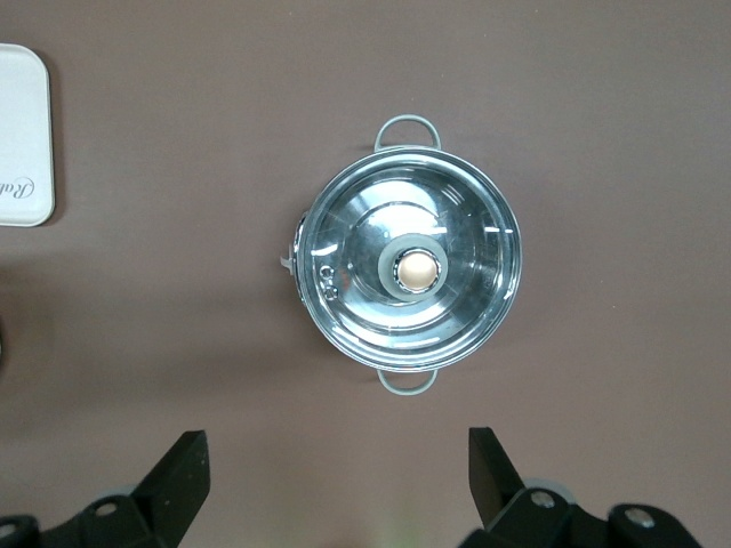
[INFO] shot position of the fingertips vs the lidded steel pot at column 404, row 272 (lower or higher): lower
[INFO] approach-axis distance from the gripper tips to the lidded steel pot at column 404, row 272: 26.4cm
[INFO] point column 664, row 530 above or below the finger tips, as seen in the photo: below
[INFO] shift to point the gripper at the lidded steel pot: right by 4.8cm, then up by 3.3cm
